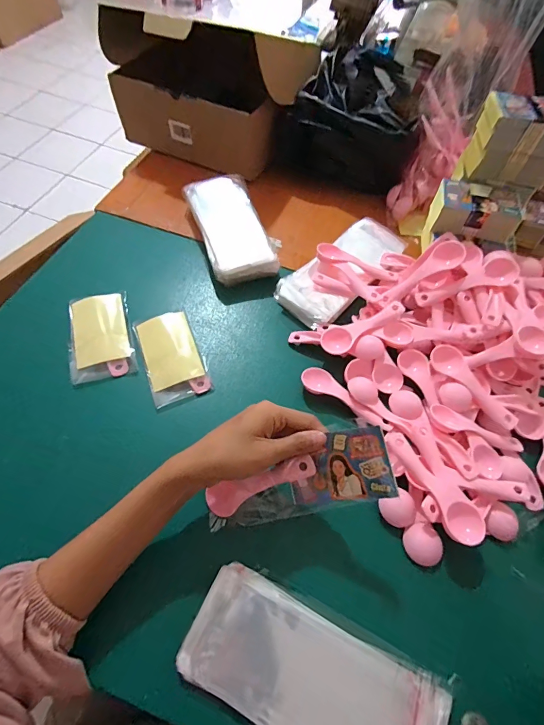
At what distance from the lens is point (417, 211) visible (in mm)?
584

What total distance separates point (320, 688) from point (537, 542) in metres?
0.244

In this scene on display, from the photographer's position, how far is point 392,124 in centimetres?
53.8

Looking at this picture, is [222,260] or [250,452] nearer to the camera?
[250,452]

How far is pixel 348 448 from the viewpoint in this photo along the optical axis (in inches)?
12.03

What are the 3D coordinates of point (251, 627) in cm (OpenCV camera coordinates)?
(-1.7, 21.8, 30.4)

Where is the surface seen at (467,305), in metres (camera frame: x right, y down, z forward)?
(0.233, -0.068, 0.440)

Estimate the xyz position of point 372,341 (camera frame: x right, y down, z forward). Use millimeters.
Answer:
(119, -24, 434)

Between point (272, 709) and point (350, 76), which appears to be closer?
point (272, 709)

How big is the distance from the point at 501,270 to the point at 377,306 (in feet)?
0.478

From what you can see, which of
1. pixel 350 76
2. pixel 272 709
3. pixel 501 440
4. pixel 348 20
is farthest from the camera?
pixel 348 20

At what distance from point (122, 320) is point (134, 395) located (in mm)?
98

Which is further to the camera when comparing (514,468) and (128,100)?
(128,100)

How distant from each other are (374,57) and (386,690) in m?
0.820

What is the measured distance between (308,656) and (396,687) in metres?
0.068

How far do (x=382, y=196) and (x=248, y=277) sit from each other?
11.06 inches

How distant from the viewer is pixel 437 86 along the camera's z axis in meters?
0.540

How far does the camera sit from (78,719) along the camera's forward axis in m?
0.405

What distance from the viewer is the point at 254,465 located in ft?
0.966

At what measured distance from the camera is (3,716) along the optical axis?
233 millimetres

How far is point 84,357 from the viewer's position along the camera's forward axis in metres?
0.423

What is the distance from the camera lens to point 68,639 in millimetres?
267

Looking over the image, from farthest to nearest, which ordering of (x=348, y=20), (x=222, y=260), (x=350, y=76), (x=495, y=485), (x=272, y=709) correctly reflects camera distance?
(x=348, y=20)
(x=350, y=76)
(x=222, y=260)
(x=495, y=485)
(x=272, y=709)
